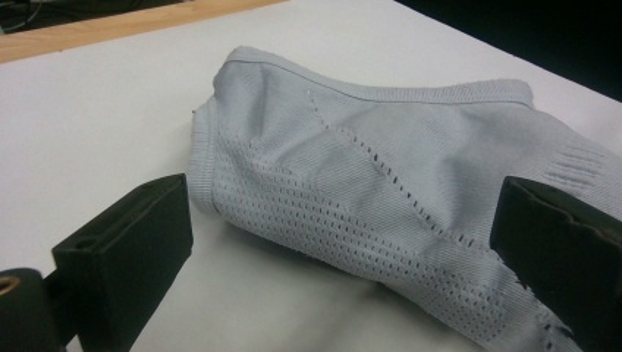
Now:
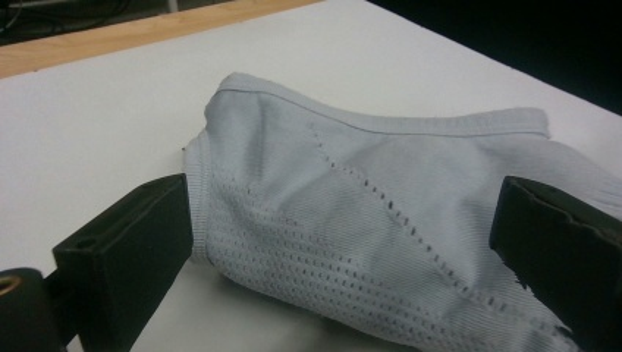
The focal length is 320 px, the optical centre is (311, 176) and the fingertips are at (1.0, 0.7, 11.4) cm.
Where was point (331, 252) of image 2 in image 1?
[322, 197]
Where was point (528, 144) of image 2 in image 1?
[508, 110]
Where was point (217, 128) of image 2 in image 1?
[224, 93]
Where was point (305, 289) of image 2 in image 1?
[298, 230]
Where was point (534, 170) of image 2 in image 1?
[512, 132]
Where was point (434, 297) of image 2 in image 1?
[413, 238]
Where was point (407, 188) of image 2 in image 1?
[391, 144]
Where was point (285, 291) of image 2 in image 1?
[280, 232]
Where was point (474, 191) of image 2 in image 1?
[455, 150]
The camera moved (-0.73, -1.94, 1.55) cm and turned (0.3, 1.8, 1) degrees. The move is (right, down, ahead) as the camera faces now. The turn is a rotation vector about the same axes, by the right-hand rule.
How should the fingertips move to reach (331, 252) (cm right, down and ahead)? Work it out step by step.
In image 1: (322, 197)
Lens distortion: small
Corrected for the turn = (322, 197) rotated by (-0.3, -1.8, -1) degrees = (312, 199)
Disparity in y = 199 − 252 = -53 px
Pixels from centre = 199 − 176 = 23 px
Depth = (focal length × move down − pixels from centre × move ahead) / disparity = (320 × (-1.94) − 23 × 1.55) / (-53) = (-620.8 − 35.65) / (-53) = -656.45 / (-53) = 12.4 cm
Right of the camera = (x − centre x) × depth / focal length = (331 − 311) × 12.4 / 320 = 0.8 cm
Down from the camera = (y − centre y) × depth / focal length = (252 − 176) × 12.4 / 320 = 2.9 cm
From the fingertips = (right, down, depth) − fingertips = (0.8, 2.9, 12.4) − (1.0, 0.7, 11.4) = (-0.2, 2.2, 1.0) cm
Is that point where the fingertips would close? no
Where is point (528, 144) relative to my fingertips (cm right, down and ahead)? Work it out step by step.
In image 1: (508, 110)
Lens distortion: small
Corrected for the turn = (508, 110) rotated by (-0.3, -1.8, -1) degrees = (493, 110)
Disparity in x = 493 − 528 = -35 px
Pixels from centre = 493 − 311 = 182 px
Depth = (focal length × move right − pixels from centre × move ahead) / disparity = (320 × (-0.73) − 182 × 1.55) / (-35) = (-233.6 − 282.1) / (-35) = -515.7 / (-35) = 14.7 cm
Right of the camera = (x − centre x) × depth / focal length = (528 − 311) × 14.7 / 320 = 10.0 cm
Down from the camera = (y − centre y) × depth / focal length = (144 − 176) × 14.7 / 320 = -1.5 cm
From the fingertips = (right, down, depth) − fingertips = (10.0, -1.5, 14.7) − (1.0, 0.7, 11.4) = (9.0, -2.2, 3.3) cm
Is that point where the fingertips would close? no
